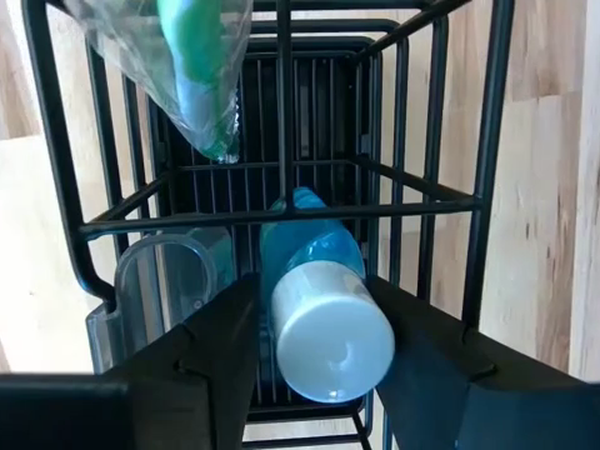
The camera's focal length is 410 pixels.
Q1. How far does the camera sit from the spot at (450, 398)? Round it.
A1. about 0.06 meters

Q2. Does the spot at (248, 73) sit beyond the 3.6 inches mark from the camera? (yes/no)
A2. yes

